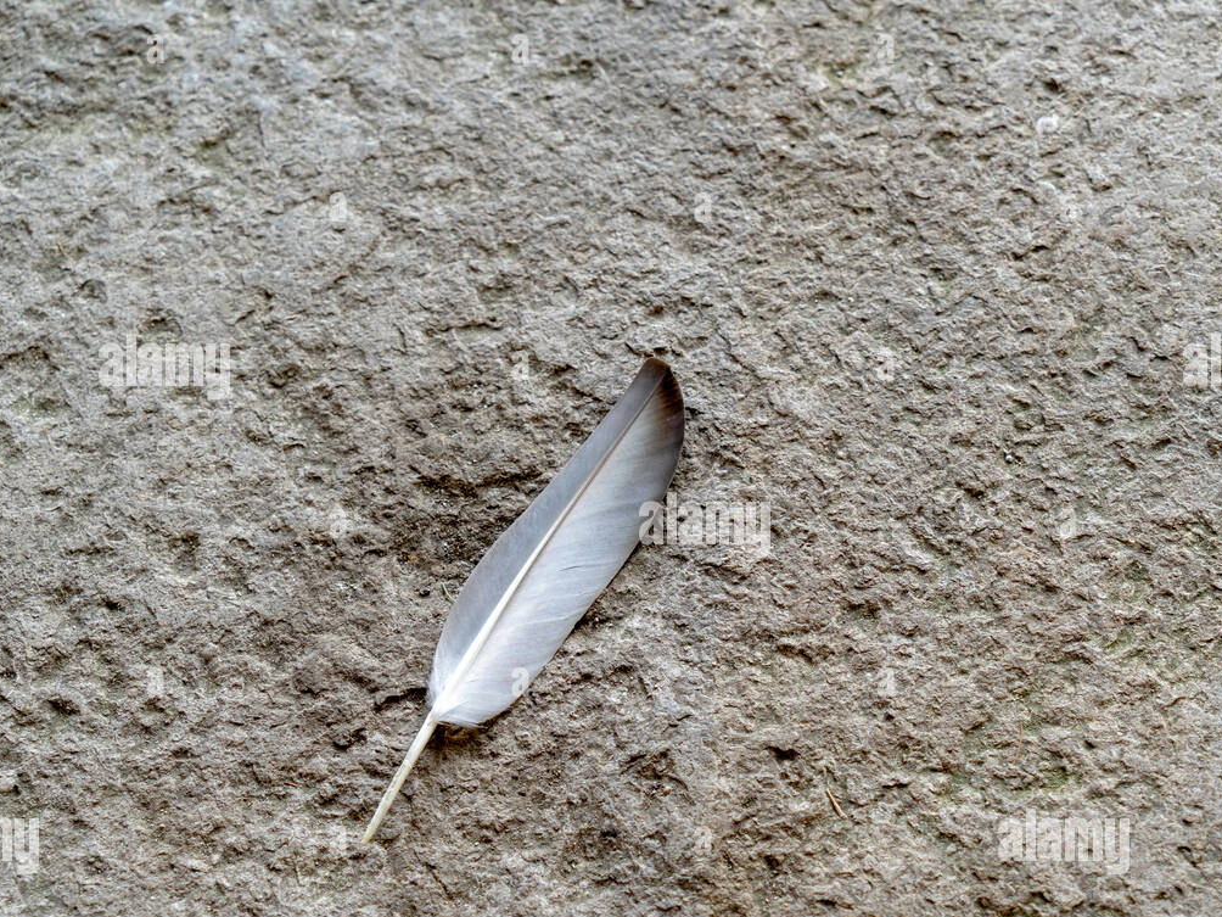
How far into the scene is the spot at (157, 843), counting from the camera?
30.8 cm.

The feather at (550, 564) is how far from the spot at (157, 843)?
9.5 cm.

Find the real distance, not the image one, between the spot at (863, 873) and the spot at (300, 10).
22.8 cm.

